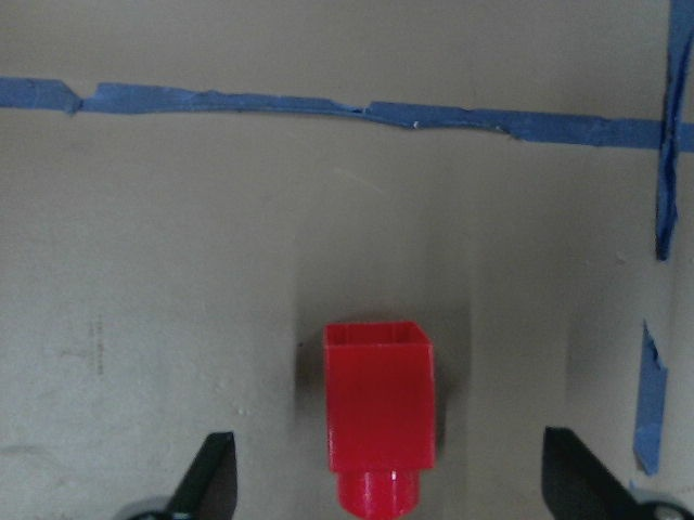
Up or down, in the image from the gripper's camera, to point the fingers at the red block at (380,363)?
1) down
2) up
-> 2
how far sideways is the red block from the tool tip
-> left by 0.3 cm
